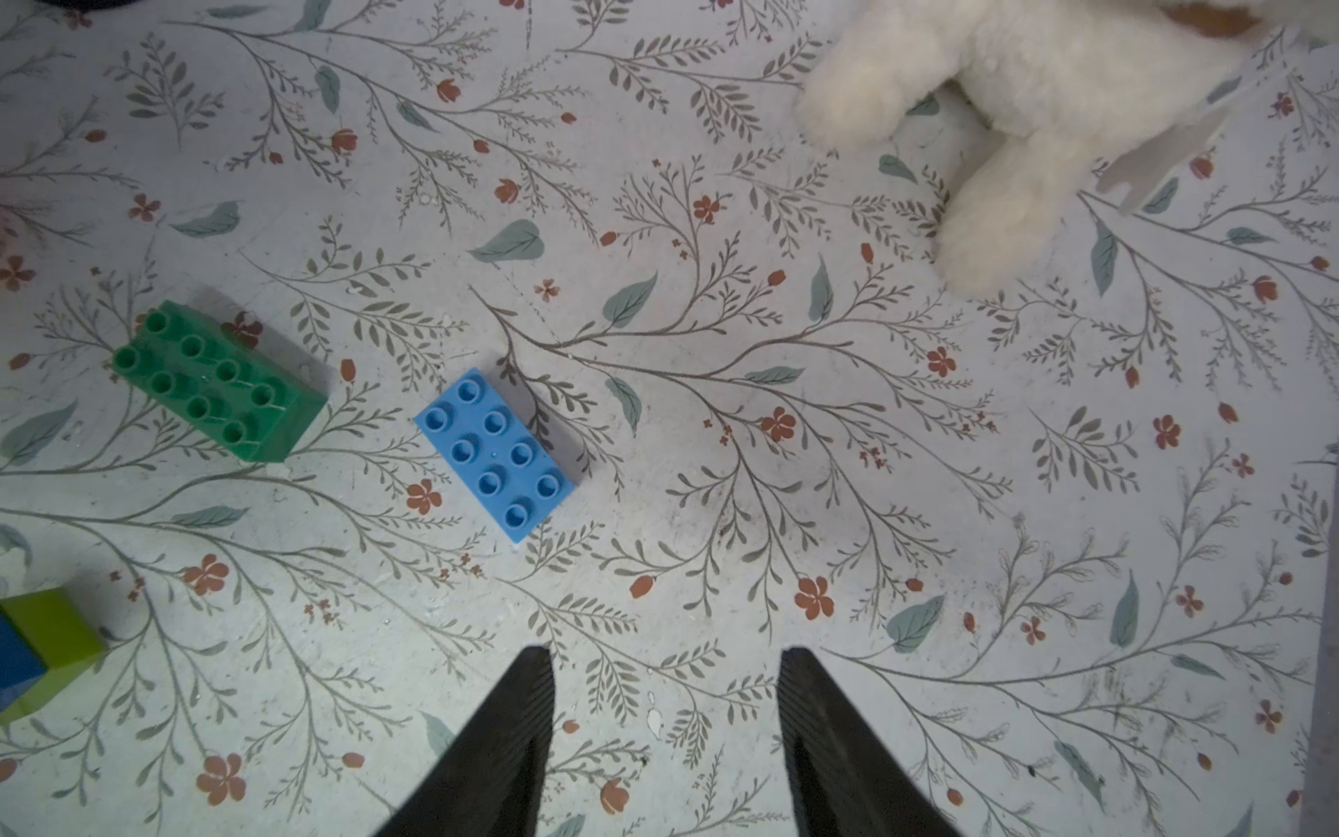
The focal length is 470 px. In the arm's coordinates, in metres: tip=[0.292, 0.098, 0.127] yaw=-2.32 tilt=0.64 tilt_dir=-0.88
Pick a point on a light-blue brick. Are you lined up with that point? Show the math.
Light-blue brick: pixel (496, 452)
Going straight down, the gripper lands at: (640, 578)
Gap right in the picture ~ -0.060 m
Gap up in the picture ~ 0.050 m
Picture right, in the arm's axes = (cos(yaw), sin(yaw)) = (cos(-2.32), sin(-2.32)) = (-0.681, -0.732)
Picture up, in the arm's axes = (-sin(yaw), cos(yaw)) = (0.732, -0.681)
Move = gap right * picture right + gap up * picture up = -0.060 * (-0.681, -0.732) + 0.050 * (0.732, -0.681) = (0.077, 0.010) m
Goal = tip + move = (0.292, 0.098) + (0.077, 0.010) = (0.369, 0.108) m
Distance to move = sqrt(0.077**2 + 0.010**2) = 0.078 m
Lined up (within 0.02 m)? 0.078 >= 0.02, so no
